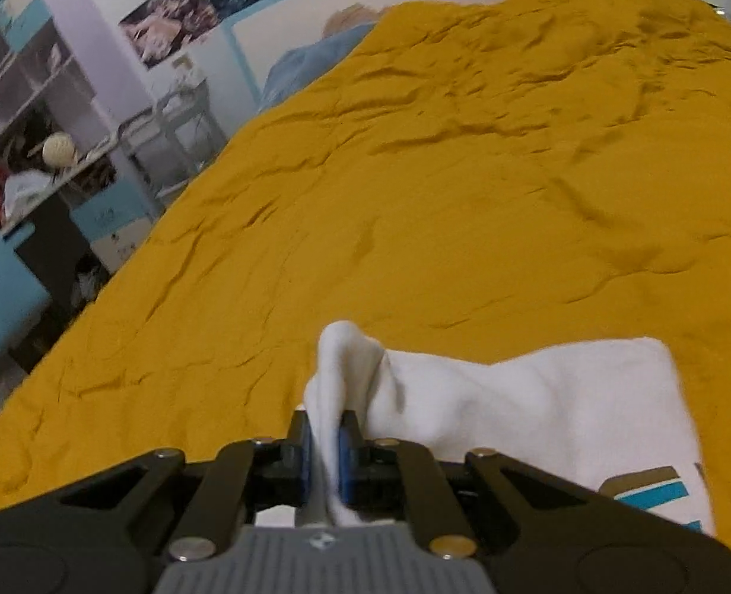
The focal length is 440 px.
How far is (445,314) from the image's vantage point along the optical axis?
0.389 meters

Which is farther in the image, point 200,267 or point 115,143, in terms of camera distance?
point 115,143

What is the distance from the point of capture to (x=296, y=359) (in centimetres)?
41.3

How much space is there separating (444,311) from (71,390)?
1.638ft

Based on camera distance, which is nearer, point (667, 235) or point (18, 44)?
point (667, 235)

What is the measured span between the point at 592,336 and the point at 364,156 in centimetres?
60.2

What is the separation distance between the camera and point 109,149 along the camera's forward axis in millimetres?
1443

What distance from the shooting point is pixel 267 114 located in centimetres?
102.9

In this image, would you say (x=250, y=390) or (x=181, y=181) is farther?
(x=181, y=181)

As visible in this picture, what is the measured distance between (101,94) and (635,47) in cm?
189.0

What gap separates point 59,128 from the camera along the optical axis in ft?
5.831

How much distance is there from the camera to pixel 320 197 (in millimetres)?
713

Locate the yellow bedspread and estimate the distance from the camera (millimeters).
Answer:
[508, 183], 531 millimeters

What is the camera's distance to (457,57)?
38.02 inches

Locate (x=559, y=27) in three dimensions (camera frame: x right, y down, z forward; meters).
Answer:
(0.487, -0.656, 0.865)

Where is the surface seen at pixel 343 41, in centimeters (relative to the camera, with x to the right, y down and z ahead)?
(-4.9, -73.9, 113.6)

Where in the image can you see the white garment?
(537, 409)

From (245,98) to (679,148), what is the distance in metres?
1.634

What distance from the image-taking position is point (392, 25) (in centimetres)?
105.9
